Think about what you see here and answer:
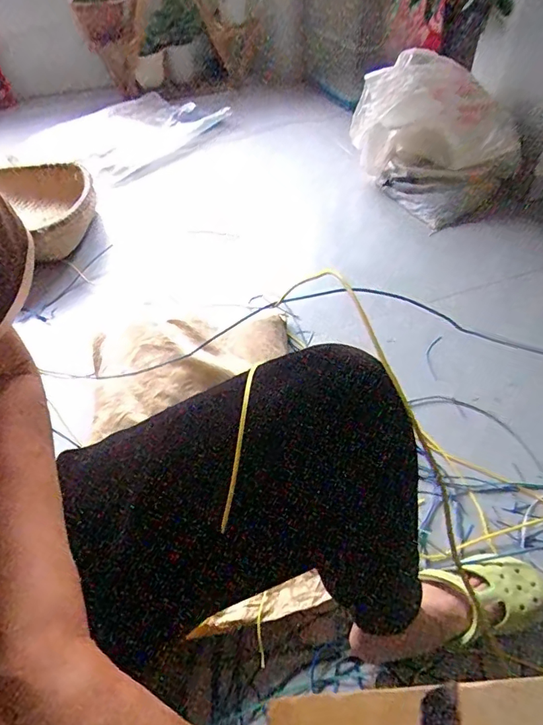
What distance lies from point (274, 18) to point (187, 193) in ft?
3.257

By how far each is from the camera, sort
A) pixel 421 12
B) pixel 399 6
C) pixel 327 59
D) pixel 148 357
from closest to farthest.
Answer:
1. pixel 148 357
2. pixel 421 12
3. pixel 399 6
4. pixel 327 59

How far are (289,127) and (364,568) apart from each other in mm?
1855

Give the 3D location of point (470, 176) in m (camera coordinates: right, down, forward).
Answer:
(0.507, -0.471, 1.204)

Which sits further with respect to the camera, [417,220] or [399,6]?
[399,6]

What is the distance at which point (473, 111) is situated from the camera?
1044 millimetres

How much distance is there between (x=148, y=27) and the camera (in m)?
2.066

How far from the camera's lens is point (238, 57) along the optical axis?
2087 millimetres

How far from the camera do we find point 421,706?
0.660ft

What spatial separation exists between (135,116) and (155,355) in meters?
1.496

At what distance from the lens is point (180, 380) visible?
0.827 m

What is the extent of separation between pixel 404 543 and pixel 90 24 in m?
2.372

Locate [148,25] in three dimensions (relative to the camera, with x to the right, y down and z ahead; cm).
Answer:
(-53.5, -147.0, 206.6)

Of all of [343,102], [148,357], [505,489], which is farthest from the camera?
[343,102]

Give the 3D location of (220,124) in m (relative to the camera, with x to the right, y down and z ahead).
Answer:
(-0.215, -1.015, 2.018)

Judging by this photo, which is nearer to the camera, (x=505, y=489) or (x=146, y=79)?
(x=505, y=489)

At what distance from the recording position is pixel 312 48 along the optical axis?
211.6cm

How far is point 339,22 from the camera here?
1916 mm

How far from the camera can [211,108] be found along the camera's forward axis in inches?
83.22

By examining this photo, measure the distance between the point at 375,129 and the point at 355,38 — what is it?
0.782 metres

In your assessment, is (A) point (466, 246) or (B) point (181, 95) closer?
(A) point (466, 246)

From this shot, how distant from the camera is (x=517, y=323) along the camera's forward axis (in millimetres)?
1331

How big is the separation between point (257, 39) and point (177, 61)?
37.2cm
